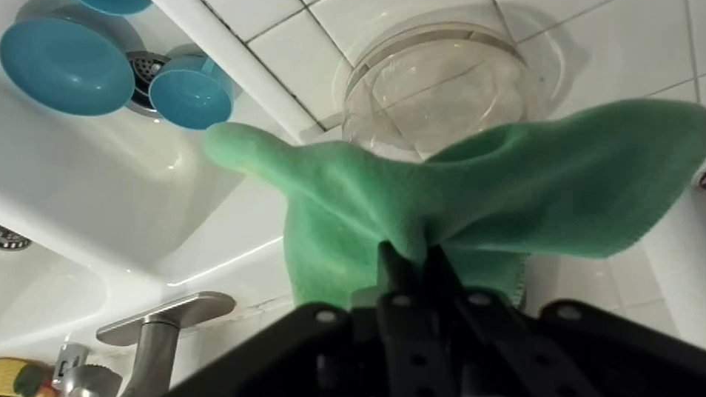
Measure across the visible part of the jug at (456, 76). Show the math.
Actual span ≈ 14.6 cm
Endpoints: (342, 118), (519, 54)
Apparent span = sqrt((519 - 342)^2 + (118 - 54)^2) = 188 px
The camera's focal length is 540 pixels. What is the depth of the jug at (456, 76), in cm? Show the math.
Distance from the camera = focal length * actual span / apparent span = 540 * 14.6 / 188 = 41.9 cm
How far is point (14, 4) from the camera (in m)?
0.598
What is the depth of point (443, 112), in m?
0.460
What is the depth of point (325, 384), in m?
0.122
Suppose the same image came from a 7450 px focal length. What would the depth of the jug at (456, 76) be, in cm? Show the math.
Distance from the camera = focal length * actual span / apparent span = 7450 * 14.6 / 188 = 578.6 cm
